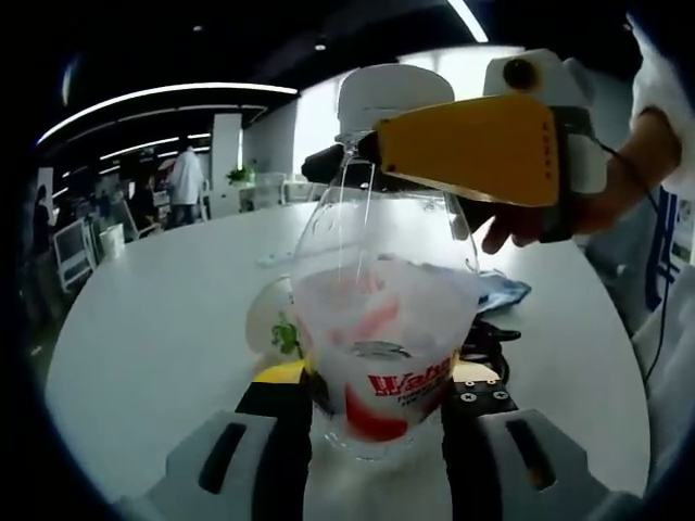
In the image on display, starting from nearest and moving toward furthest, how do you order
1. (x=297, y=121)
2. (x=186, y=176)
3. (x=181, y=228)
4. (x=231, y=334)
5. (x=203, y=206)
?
(x=231, y=334)
(x=181, y=228)
(x=186, y=176)
(x=203, y=206)
(x=297, y=121)

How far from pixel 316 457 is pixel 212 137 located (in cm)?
578.3

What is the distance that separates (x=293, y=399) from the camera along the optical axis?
2.91 inches

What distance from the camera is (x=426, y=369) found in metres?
0.066

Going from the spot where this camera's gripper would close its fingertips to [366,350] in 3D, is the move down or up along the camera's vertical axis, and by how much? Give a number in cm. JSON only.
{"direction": "up", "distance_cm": 2.5}

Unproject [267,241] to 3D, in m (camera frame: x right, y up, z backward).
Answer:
(-0.232, 0.057, -0.488)

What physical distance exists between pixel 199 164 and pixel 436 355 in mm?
2727

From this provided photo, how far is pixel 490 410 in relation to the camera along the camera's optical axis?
0.062 metres

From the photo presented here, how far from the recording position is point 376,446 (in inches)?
3.34

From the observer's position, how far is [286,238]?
0.514 metres

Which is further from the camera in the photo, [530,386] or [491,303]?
[491,303]

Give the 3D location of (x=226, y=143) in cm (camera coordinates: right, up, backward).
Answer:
(-324.7, 278.6, -394.0)

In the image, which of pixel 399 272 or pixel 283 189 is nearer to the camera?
pixel 399 272

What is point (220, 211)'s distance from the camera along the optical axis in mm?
2412

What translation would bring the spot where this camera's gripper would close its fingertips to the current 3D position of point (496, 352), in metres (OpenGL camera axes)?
(0.121, -0.029, -0.055)

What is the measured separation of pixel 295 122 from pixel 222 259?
4.533 meters

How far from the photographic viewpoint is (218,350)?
0.580 ft

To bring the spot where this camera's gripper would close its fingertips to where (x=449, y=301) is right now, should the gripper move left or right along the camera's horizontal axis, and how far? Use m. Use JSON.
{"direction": "right", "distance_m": 0.027}

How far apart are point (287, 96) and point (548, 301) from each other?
5.246m

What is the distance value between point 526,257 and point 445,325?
55.2 cm

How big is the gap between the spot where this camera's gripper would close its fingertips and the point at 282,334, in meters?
0.062

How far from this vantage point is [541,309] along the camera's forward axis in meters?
0.264

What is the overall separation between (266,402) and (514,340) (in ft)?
0.801

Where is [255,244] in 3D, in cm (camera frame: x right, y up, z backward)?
(-25.2, 4.8, -46.6)

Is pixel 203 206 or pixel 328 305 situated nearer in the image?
pixel 328 305

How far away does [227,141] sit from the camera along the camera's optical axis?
394.0cm

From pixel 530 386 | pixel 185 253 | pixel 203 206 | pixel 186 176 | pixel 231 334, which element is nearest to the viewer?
pixel 530 386
